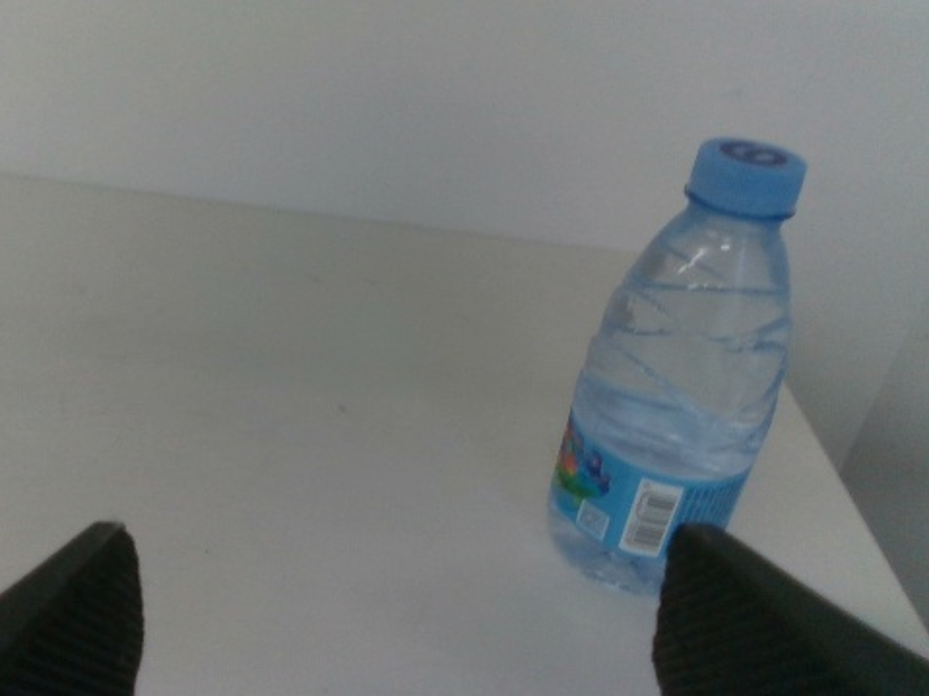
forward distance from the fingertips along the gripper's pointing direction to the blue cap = 157 mm.
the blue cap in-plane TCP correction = 106 mm to the right and 29 mm up.
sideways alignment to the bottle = 98 mm to the right.
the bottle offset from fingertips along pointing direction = 164 mm.
